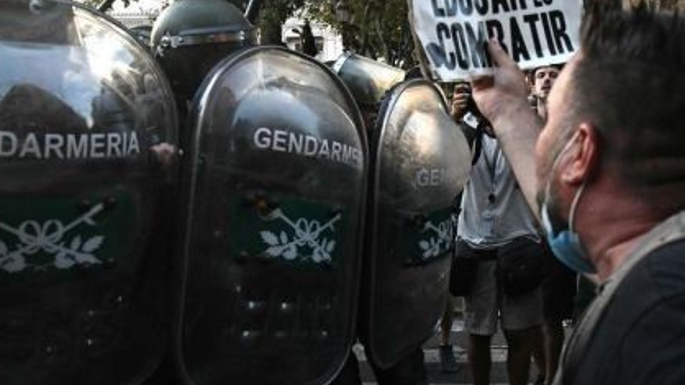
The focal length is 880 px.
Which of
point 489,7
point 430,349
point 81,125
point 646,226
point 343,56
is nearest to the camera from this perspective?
point 646,226

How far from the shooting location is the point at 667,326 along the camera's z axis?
3.04 feet

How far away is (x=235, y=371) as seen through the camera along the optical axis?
2468mm

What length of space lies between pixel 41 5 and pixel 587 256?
1569mm

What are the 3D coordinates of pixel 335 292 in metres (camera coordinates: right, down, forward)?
(-0.02, 0.29, 2.58)

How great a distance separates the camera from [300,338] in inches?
99.8

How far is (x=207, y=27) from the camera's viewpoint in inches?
133

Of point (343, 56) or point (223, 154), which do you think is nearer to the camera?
point (223, 154)

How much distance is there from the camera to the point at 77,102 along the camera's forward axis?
2.20m

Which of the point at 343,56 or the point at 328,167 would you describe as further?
the point at 343,56

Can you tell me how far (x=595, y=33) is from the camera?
124cm

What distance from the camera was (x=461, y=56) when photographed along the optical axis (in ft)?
8.69

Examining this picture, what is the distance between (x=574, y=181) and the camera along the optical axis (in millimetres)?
1231

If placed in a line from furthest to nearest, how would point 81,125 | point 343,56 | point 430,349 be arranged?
point 430,349 → point 343,56 → point 81,125

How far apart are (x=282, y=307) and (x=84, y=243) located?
56cm

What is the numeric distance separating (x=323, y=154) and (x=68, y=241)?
69 centimetres

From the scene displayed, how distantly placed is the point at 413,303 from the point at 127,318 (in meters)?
1.06

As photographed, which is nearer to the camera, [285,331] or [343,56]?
[285,331]

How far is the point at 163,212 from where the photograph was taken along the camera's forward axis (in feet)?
7.91

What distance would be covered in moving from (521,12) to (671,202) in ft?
6.02

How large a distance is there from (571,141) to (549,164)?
0.20ft

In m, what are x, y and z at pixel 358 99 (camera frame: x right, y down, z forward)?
(0.07, -0.42, 3.96)

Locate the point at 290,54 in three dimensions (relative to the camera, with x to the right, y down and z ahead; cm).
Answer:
(-15, -40, 256)
